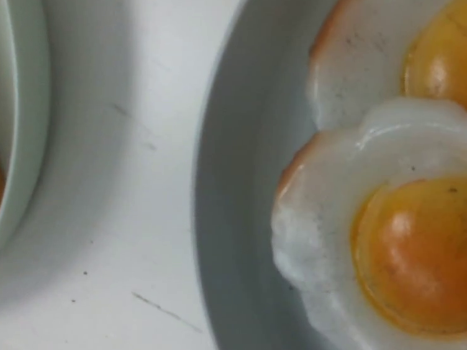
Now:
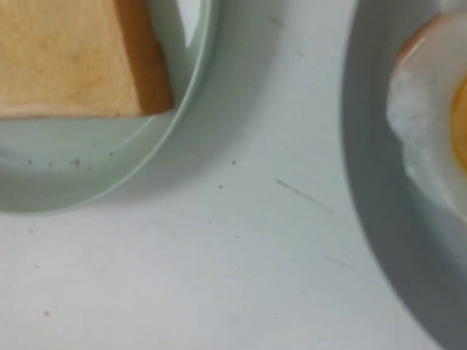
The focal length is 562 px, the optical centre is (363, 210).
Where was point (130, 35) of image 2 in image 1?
out of view
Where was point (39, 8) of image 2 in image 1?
out of view
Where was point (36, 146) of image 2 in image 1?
out of view
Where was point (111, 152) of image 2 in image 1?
out of view
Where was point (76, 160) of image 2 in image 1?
out of view
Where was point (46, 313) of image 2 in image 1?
out of view
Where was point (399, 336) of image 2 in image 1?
out of view
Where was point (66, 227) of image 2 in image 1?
out of view
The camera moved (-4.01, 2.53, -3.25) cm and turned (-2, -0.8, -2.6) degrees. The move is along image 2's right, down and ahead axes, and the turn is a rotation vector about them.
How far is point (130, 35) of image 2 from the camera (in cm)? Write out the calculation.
Same point in image 1: out of view, so can't triangulate
Estimated depth ≈ 18.1 cm
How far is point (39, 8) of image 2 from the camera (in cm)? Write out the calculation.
Same point in image 1: out of view, so can't triangulate
Estimated depth ≈ 18.0 cm
